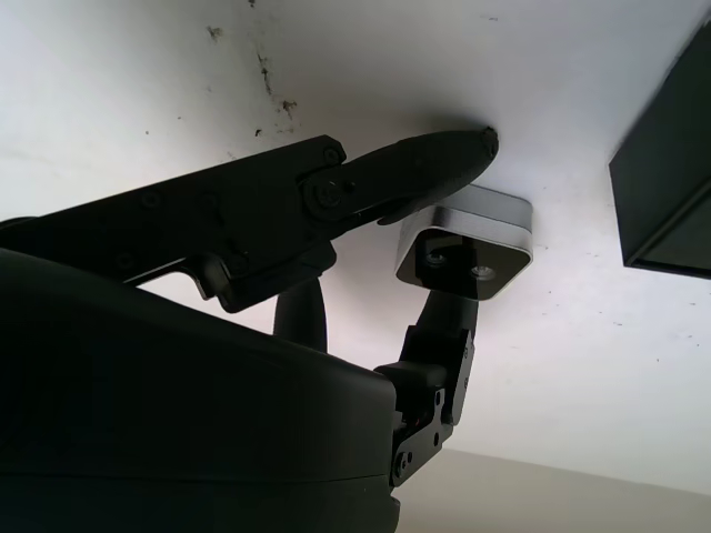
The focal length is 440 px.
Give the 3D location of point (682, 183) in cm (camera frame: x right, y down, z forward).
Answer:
(6.8, -1.8, 9.2)

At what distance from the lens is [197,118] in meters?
0.15

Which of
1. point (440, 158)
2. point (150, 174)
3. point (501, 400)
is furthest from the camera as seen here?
point (501, 400)

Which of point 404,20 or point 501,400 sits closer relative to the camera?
point 404,20

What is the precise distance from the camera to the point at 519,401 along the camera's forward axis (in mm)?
373

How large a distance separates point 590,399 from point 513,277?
0.764 ft

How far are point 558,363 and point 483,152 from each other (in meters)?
0.21

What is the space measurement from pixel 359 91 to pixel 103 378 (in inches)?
4.25

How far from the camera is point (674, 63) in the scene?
0.10 metres

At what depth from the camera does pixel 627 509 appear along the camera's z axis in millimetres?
662

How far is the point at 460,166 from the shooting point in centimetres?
11.2

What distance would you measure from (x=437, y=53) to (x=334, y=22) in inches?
1.11

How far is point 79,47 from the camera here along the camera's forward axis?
13.7 cm

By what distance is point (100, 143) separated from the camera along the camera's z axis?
0.581 feet

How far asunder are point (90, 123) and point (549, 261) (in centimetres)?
19.4

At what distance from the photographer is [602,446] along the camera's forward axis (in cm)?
46.5

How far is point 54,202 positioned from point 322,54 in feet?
0.61

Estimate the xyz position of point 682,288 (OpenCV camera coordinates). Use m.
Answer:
(0.137, 0.009, 0.186)

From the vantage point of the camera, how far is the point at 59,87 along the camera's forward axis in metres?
0.15

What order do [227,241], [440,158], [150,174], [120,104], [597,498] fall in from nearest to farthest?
[227,241]
[440,158]
[120,104]
[150,174]
[597,498]

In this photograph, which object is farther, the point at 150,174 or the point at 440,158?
the point at 150,174

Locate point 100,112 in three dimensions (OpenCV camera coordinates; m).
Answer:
(-0.098, -0.058, 0.161)

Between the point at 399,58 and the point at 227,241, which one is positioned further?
the point at 399,58
